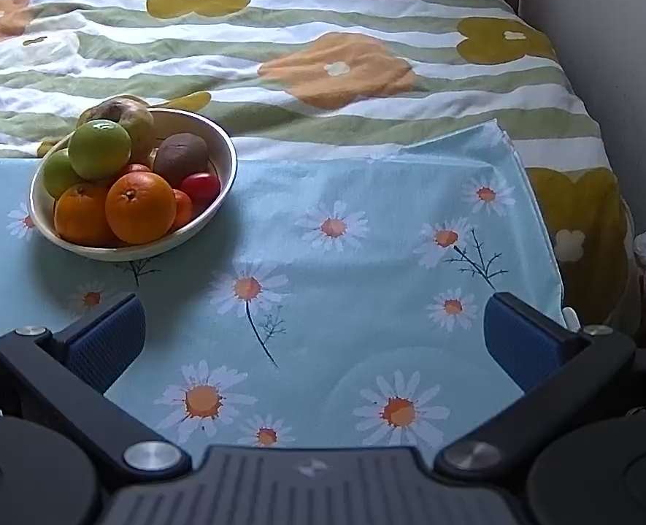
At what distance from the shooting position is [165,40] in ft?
3.423

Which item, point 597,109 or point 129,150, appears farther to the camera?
point 597,109

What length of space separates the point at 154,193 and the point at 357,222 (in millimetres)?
178

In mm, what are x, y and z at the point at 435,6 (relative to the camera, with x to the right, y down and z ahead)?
(272, -596, 1169)

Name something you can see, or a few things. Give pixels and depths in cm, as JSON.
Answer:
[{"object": "small red fruit", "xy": [201, 187], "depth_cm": 46.2}, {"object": "light blue daisy cloth", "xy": [340, 290], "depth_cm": 43.2}, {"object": "flowered striped duvet", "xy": [304, 50], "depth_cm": 101.8}, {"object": "white bowl", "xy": [223, 151], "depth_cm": 49.5}]

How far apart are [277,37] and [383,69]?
252mm

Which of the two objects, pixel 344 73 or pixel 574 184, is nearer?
pixel 574 184

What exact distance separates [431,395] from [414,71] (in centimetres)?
75.7

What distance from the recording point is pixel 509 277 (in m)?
0.438

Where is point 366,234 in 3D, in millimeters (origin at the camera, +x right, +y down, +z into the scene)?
(37, -24, 470)

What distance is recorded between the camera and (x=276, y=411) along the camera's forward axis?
0.364 meters

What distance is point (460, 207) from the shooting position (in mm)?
493

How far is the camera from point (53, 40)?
105.3cm

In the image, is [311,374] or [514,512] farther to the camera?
[311,374]

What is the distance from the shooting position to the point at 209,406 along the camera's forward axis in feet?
1.194

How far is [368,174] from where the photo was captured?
0.520 m

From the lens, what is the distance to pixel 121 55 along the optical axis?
102.0cm

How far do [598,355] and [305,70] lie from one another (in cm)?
96.1
